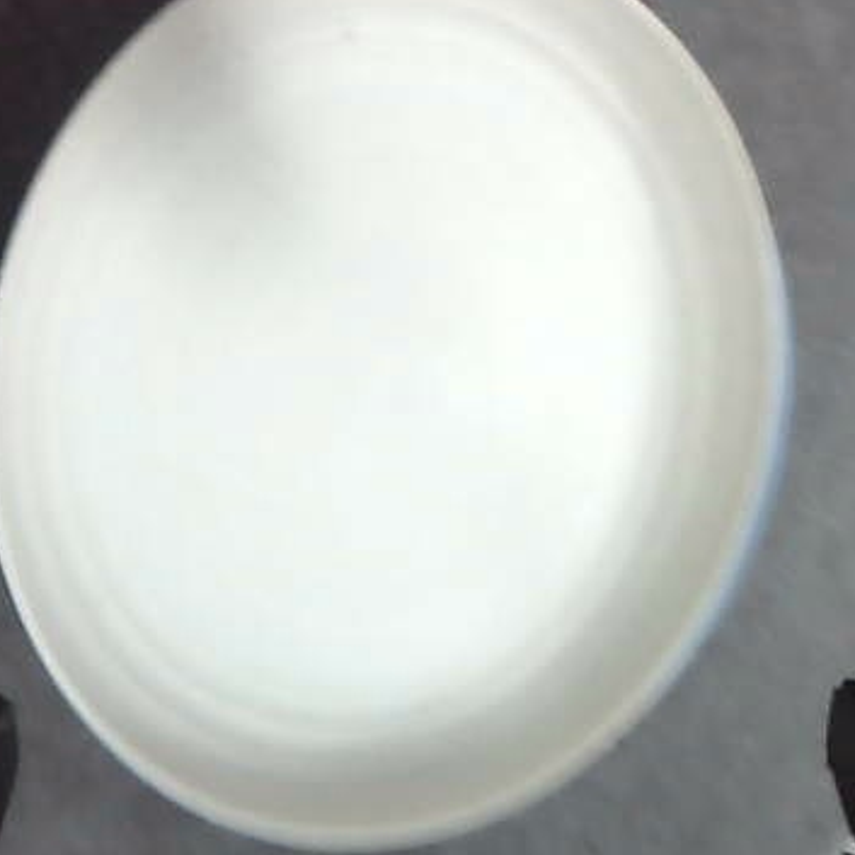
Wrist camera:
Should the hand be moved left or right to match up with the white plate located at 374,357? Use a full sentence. In this image, the white plate located at 374,357 sits on the gripper's left.
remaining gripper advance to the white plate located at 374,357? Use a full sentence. Only counting the approach direction, the white plate located at 374,357 is forward of the fingertip plane by 15.5cm.
